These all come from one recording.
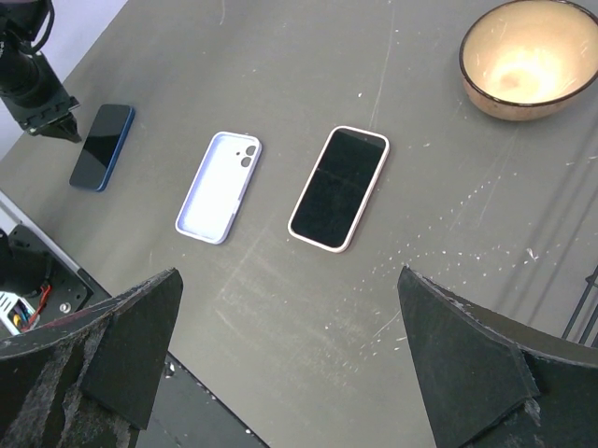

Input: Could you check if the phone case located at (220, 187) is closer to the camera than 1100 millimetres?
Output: yes
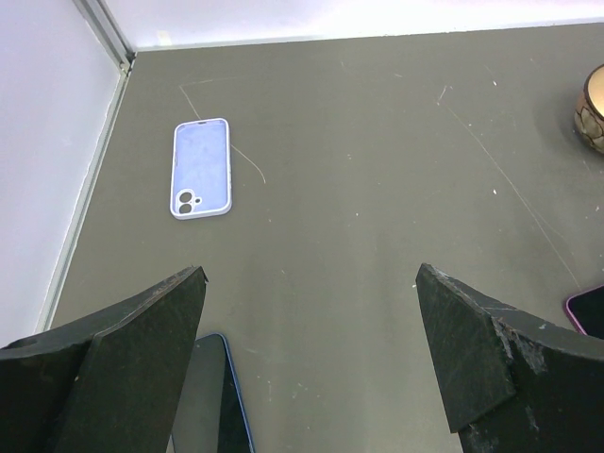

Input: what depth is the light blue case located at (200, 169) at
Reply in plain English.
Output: The distance between the lens and the light blue case located at (200, 169) is 490 millimetres.
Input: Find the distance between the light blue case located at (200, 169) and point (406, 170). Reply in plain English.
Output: Between the light blue case located at (200, 169) and point (406, 170), the distance is 268 millimetres.
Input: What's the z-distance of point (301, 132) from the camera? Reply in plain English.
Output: Point (301, 132) sits 509 millimetres from the camera.
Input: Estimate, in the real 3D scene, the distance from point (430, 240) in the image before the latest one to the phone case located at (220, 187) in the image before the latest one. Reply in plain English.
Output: The 3D distance between point (430, 240) in the image before the latest one and the phone case located at (220, 187) in the image before the latest one comes to 273 millimetres.
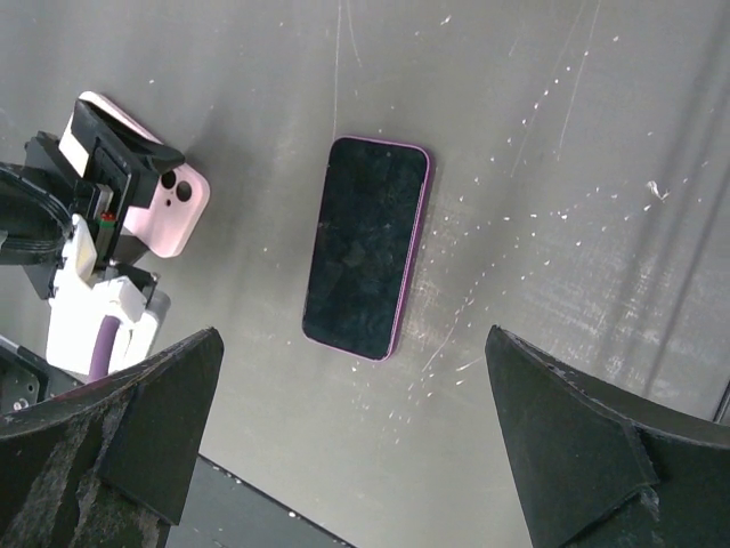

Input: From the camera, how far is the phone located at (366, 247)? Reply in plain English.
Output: From where the picture was taken, the phone located at (366, 247) is about 302 millimetres away.
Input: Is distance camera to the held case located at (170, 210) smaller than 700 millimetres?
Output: yes
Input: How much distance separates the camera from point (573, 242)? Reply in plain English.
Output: Along the camera's viewing axis, point (573, 242) is 267 millimetres out.
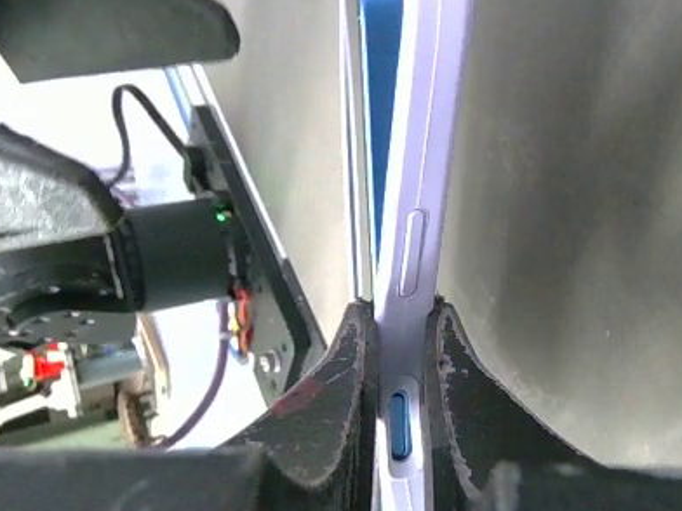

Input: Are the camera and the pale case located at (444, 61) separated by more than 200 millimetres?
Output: no
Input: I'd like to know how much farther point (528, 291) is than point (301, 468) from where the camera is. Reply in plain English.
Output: With point (301, 468) set to zero depth, point (528, 291) sits at 120 millimetres.
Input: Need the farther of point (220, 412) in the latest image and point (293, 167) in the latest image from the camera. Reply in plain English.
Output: Seen from the camera, of point (220, 412) in the latest image and point (293, 167) in the latest image the further one is point (220, 412) in the latest image.
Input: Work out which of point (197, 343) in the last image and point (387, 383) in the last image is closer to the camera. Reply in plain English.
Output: Of point (197, 343) in the last image and point (387, 383) in the last image, nearest the camera position is point (387, 383) in the last image.
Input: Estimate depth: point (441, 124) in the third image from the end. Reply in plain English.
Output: Measured from the camera, point (441, 124) in the third image from the end is 497 millimetres away.
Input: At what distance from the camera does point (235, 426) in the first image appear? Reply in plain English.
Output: Seen from the camera, point (235, 426) in the first image lies at a depth of 391 millimetres.
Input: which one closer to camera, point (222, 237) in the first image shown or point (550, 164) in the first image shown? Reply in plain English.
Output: Between point (222, 237) in the first image shown and point (550, 164) in the first image shown, the lens is nearest to point (550, 164) in the first image shown.
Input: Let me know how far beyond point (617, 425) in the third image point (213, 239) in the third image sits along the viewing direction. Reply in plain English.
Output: Behind point (617, 425) in the third image, at a greater camera distance, sits point (213, 239) in the third image, by 278 millimetres.
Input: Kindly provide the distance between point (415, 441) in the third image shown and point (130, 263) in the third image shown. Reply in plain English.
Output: Measured point to point, point (415, 441) in the third image shown and point (130, 263) in the third image shown are 249 millimetres apart.
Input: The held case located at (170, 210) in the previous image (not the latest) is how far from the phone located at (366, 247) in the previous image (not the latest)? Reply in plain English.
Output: The vector from the phone located at (366, 247) in the previous image (not the latest) to the held case located at (170, 210) in the previous image (not the latest) has a length of 169 millimetres.
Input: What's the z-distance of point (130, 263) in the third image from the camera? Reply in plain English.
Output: The depth of point (130, 263) in the third image is 337 millimetres.
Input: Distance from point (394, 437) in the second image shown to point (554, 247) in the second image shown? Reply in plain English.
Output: The actual distance between point (554, 247) in the second image shown and point (394, 437) in the second image shown is close to 267 millimetres.
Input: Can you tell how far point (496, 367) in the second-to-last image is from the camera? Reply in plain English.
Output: The picture puts point (496, 367) in the second-to-last image at a depth of 140 millimetres.
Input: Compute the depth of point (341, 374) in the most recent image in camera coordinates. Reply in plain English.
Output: Measured from the camera, point (341, 374) in the most recent image is 103 millimetres away.
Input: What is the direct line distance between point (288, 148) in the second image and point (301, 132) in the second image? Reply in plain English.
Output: Taking depth into account, point (288, 148) in the second image and point (301, 132) in the second image are 32 millimetres apart.
